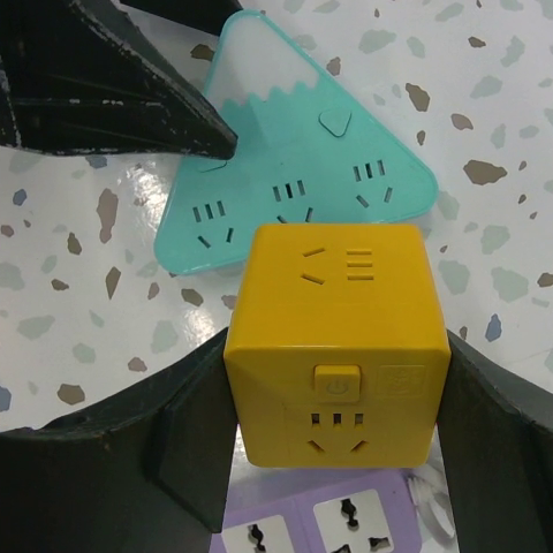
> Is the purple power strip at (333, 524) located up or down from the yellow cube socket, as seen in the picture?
down
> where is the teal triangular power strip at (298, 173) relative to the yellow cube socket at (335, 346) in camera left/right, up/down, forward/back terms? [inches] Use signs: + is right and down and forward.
[-0.8, -2.8, 4.5]
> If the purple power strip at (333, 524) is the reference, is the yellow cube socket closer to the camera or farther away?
closer
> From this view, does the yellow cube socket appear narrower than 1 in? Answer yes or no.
no
